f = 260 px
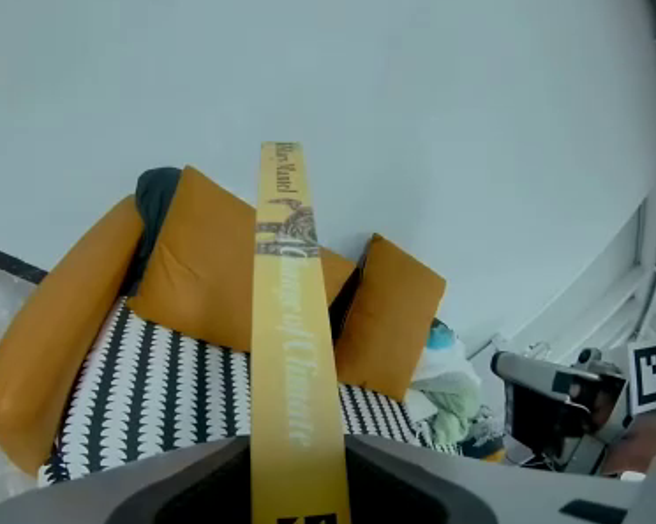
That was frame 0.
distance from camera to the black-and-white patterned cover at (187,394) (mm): 438
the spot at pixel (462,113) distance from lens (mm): 766
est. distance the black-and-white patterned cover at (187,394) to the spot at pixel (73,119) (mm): 738
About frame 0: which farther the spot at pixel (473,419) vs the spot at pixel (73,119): spot at pixel (473,419)
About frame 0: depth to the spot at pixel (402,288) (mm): 855
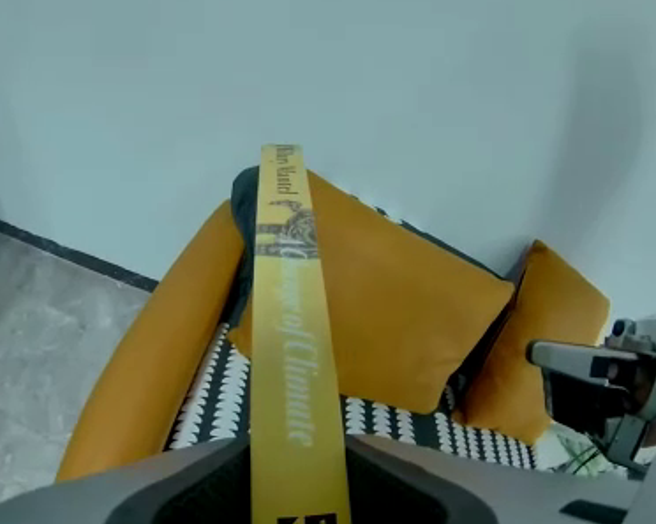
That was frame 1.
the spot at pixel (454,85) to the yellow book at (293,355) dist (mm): 562
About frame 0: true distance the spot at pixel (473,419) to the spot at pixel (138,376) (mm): 1290
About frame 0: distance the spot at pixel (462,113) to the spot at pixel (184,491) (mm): 1000
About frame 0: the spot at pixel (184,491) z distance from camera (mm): 47
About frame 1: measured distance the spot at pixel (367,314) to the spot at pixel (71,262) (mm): 1055
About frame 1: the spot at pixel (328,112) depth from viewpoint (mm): 495
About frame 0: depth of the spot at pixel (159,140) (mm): 587
